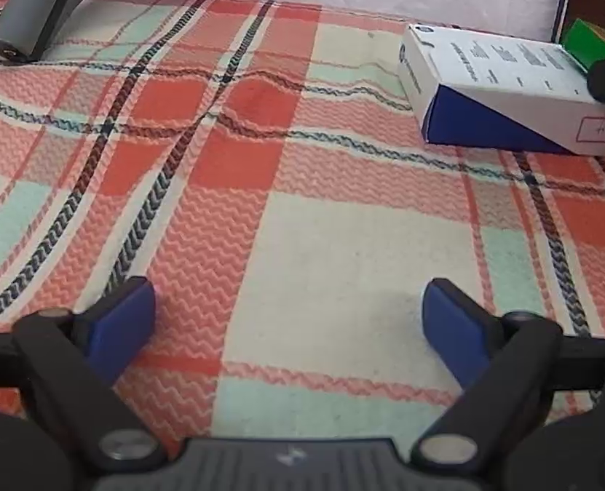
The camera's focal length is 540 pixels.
measured depth of the carton near (513, 89):
8.5 inches.
depth of the green box near (595, 40):
8.9 inches.
lens-to-point (517, 22) distance:
16.0 inches.
which nearer point (580, 333) vs point (178, 54):
Point (580, 333).
front-most of point (230, 428), point (0, 96):
Point (230, 428).
point (398, 166) z-depth:
8.5 inches.
depth reading for point (386, 343):
5.9 inches.
